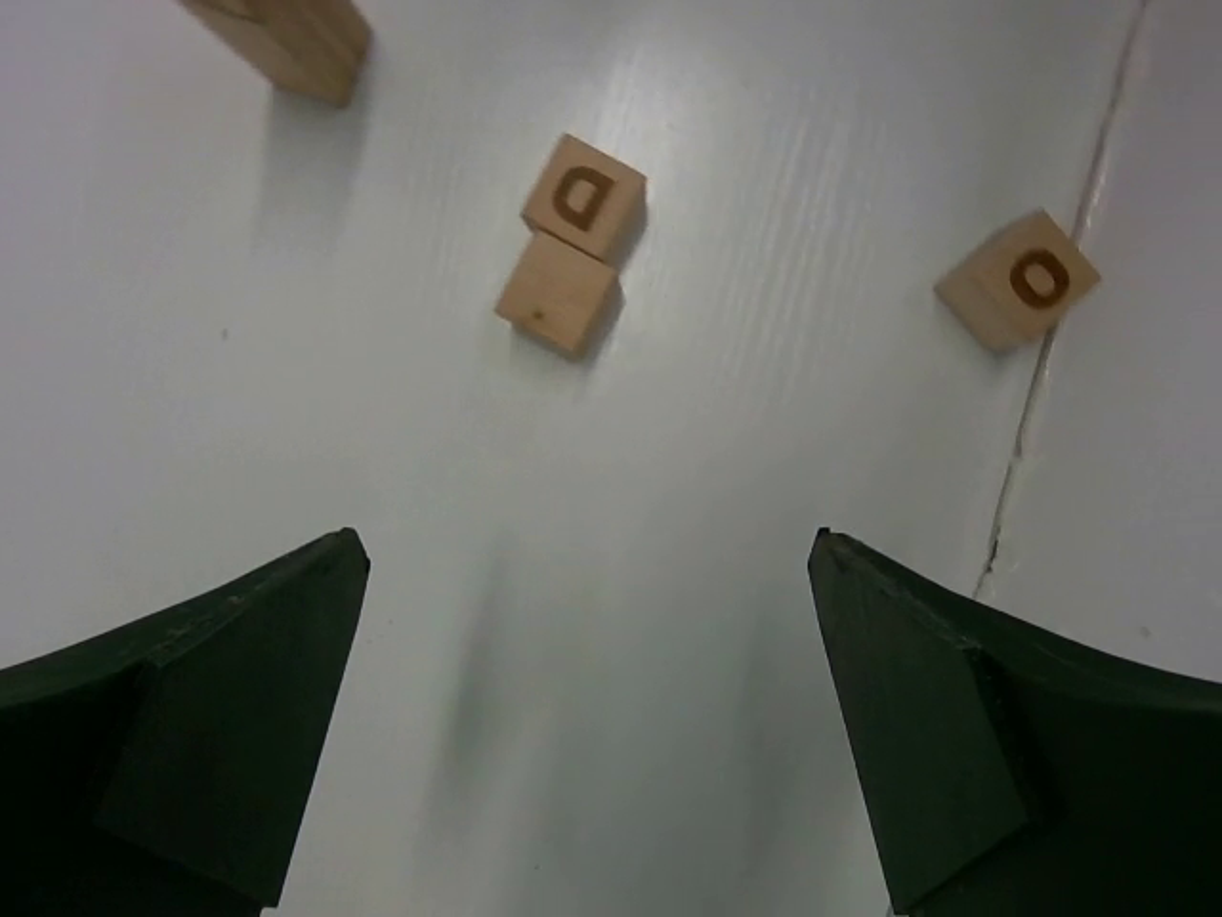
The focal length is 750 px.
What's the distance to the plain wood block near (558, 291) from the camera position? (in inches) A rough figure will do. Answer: 9 inches
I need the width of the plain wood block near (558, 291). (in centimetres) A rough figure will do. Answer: 3 centimetres
